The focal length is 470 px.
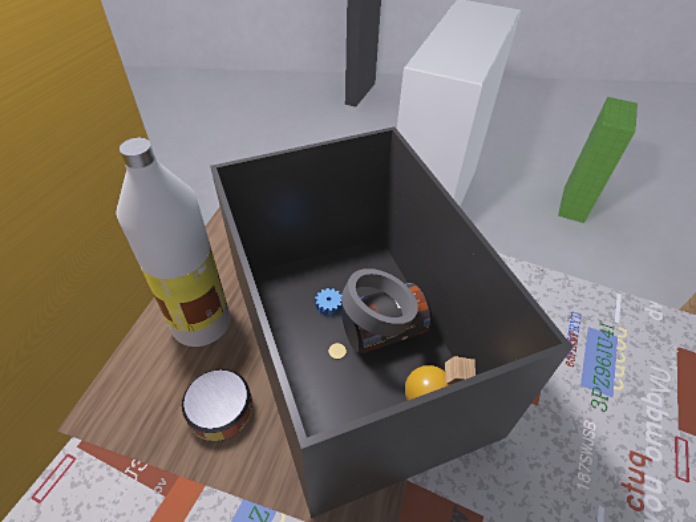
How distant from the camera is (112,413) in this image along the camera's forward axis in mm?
602

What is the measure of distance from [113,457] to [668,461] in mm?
681

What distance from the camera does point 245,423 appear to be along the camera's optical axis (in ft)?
1.931

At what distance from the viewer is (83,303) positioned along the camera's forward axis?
983 mm

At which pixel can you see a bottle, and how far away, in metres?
[172, 246], 0.519 metres

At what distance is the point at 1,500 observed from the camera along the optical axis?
949mm

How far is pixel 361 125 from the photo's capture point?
2725 millimetres

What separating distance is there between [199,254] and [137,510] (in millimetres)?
301

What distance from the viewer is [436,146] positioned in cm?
168.5

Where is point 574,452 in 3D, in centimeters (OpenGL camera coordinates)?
(28.1, -23.8, -58.8)

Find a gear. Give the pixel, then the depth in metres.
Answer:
[328, 302], 0.704 metres

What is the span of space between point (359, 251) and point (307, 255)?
0.089m

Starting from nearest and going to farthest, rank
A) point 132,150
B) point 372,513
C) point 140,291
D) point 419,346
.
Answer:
point 132,150, point 372,513, point 419,346, point 140,291

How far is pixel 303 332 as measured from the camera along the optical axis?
68.8cm

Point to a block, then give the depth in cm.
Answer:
(458,369), 55.7 cm

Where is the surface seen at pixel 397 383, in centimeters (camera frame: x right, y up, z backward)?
(6.8, -16.6, -63.9)

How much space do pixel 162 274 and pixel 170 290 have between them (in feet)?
0.100

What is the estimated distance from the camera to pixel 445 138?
1.648 m

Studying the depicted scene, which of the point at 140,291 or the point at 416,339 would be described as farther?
the point at 140,291

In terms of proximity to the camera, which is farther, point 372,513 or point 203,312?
point 203,312
